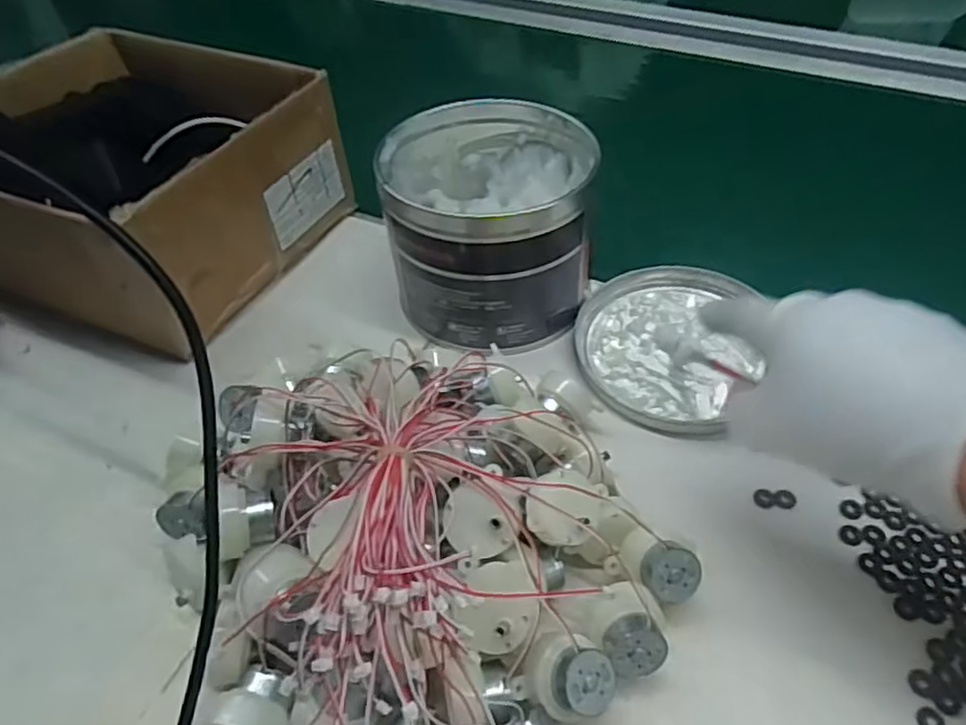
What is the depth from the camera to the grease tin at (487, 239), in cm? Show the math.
Edges: (487, 98), (487, 349)
True size parallel to the image plane ≈ 16.0 cm
Size in the image = 349 - 98 = 251 px
Focal length ≈ 650 px
Depth = focal length * true size / size in the image = 650 * 16.0 / 251 = 41.4 cm
